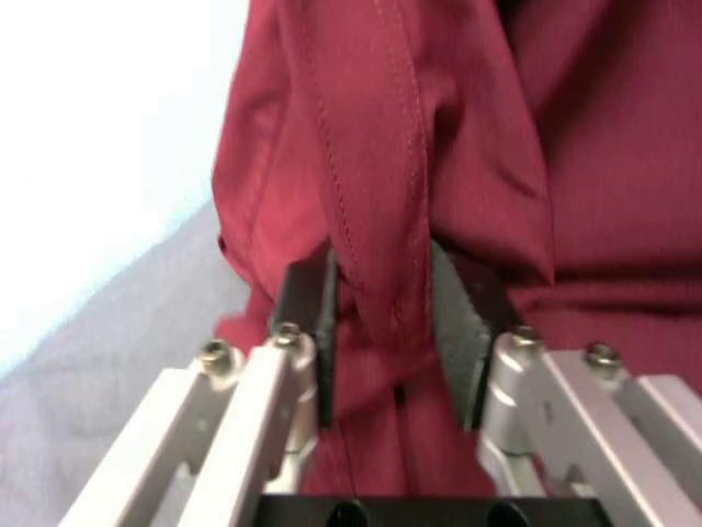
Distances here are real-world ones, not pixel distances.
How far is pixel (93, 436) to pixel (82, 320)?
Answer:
approximately 14.7 cm
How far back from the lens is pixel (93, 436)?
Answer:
approximately 24.9 cm
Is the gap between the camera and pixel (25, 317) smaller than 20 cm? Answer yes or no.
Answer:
no
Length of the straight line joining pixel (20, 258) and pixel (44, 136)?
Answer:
approximately 9.0 cm
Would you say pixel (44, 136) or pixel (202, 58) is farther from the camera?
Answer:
pixel (202, 58)
